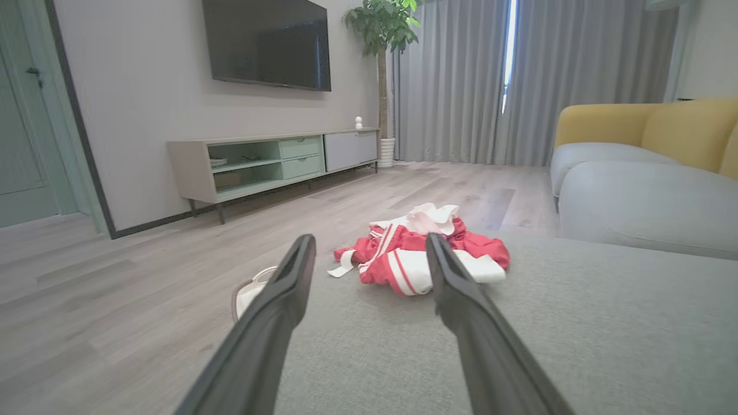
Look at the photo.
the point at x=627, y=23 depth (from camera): 2.58 m
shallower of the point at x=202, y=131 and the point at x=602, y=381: The point at x=602, y=381
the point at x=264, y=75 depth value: 2.09 m
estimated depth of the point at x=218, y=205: 1.70 m
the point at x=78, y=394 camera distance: 0.64 m
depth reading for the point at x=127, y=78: 1.46 m
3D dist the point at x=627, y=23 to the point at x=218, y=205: 3.97 m
